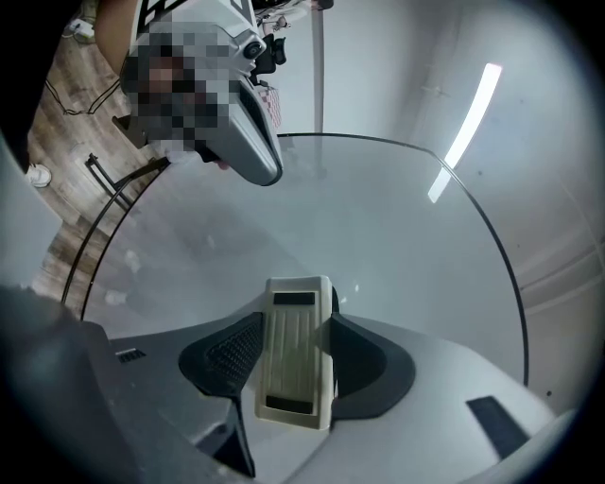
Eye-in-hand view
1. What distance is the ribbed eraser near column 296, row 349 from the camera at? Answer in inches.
Close to 2.6 inches.
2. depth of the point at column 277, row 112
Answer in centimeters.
177.0 centimeters.
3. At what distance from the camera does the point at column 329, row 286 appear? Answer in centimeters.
8.5 centimeters from the camera.
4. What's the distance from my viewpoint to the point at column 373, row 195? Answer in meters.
I'd estimate 0.188 meters.
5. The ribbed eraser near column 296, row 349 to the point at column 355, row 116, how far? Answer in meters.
2.868 meters or so.
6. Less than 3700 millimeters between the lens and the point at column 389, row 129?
yes
